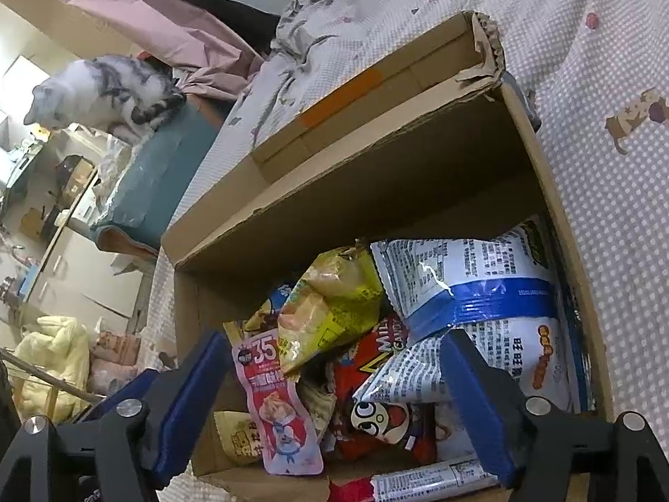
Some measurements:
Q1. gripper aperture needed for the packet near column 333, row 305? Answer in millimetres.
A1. 63 mm

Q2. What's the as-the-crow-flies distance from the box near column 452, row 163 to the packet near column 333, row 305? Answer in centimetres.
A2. 10.6 cm

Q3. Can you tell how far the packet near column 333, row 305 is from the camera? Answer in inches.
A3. 8.2 in

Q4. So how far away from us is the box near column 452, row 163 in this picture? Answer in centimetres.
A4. 18.7 cm

